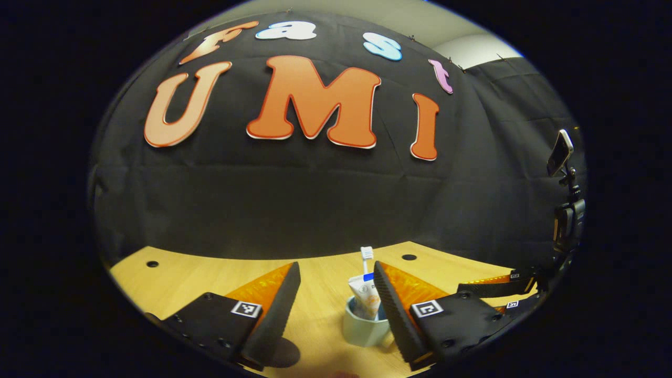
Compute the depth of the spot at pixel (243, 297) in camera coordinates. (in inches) Maybe 3.0 inches.
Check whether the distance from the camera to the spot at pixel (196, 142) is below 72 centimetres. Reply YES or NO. YES
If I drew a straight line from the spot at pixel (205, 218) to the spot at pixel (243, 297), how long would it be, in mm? Just about 430 millimetres.
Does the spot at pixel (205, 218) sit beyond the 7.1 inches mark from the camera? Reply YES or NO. YES
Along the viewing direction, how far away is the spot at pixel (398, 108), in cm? I'd estimate 49.4 centimetres.
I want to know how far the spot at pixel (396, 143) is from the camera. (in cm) Around 51.9 centimetres.
